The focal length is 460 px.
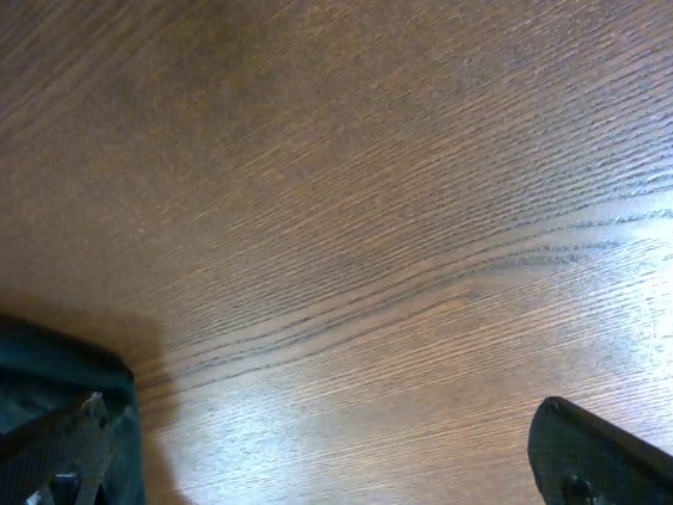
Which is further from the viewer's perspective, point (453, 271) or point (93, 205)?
point (93, 205)

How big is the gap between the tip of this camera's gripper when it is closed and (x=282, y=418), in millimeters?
192

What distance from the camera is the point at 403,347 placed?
0.777ft

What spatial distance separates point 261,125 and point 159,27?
0.196 ft

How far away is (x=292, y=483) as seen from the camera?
0.970 ft

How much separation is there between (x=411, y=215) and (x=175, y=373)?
17.4 cm

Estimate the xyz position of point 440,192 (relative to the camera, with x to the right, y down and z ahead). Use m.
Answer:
(0.045, -0.026, 0.200)

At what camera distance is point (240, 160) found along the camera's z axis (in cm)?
21.0

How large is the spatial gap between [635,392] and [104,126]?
28.7 centimetres

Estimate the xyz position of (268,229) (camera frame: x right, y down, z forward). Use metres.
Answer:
(-0.033, -0.011, 0.222)

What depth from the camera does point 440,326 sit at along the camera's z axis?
0.228m

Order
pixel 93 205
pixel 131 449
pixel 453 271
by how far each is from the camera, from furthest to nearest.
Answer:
pixel 131 449 > pixel 93 205 > pixel 453 271

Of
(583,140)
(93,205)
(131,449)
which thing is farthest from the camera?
(131,449)

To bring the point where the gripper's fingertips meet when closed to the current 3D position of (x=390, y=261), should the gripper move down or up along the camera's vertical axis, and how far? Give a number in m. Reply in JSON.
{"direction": "up", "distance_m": 0.030}

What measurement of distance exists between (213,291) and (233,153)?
77 millimetres

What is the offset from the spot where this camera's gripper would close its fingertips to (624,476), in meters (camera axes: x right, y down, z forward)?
(0.047, -0.001, -0.025)

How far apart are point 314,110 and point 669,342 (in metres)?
0.191

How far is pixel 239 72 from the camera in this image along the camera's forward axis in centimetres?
19.4

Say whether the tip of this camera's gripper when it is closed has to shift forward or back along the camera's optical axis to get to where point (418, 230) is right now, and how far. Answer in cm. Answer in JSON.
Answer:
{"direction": "forward", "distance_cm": 11.4}

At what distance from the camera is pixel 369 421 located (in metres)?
0.262

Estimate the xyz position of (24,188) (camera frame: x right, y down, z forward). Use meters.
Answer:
(-0.169, -0.035, 0.239)

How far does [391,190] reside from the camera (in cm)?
20.3

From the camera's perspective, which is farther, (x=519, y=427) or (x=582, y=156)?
(x=519, y=427)

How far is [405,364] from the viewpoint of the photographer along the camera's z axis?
241 millimetres

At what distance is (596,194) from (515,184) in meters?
0.032

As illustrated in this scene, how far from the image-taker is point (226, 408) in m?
0.279

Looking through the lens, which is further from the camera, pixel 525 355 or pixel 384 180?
pixel 525 355
